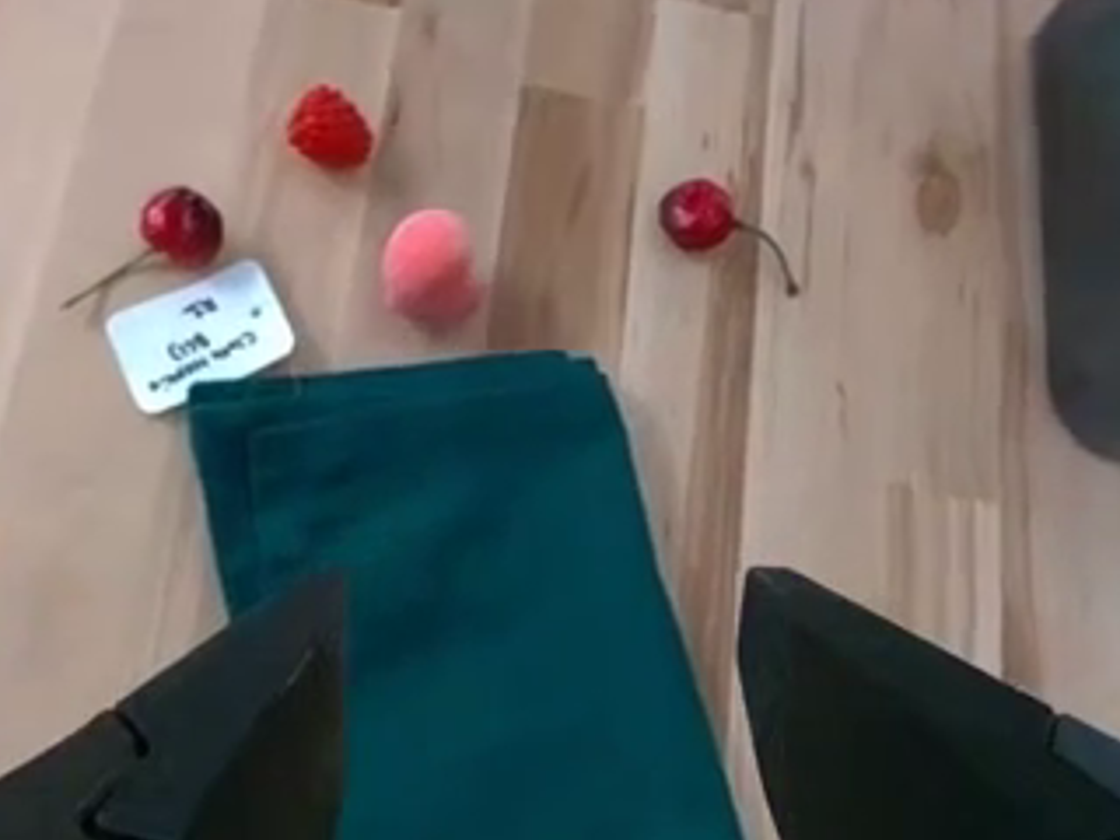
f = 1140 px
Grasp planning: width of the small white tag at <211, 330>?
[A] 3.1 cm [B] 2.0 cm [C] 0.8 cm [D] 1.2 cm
[A]

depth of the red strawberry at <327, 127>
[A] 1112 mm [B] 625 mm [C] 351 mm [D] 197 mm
[C]

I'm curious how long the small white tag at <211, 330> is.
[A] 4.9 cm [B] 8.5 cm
[A]

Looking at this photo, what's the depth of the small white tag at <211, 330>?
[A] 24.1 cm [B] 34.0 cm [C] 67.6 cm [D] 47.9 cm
[B]

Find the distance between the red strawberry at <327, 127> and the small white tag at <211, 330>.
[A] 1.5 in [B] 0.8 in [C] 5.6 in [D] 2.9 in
[D]

